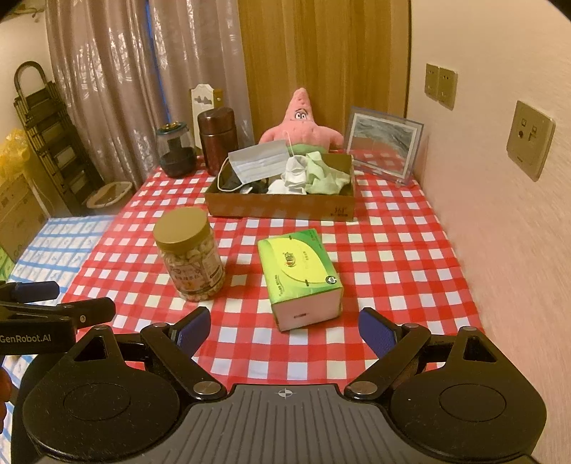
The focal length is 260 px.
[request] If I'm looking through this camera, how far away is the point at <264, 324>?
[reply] ~15.7 in
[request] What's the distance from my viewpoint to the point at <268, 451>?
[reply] ~1.5 in
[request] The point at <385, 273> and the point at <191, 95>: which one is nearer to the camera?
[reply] the point at <385, 273>
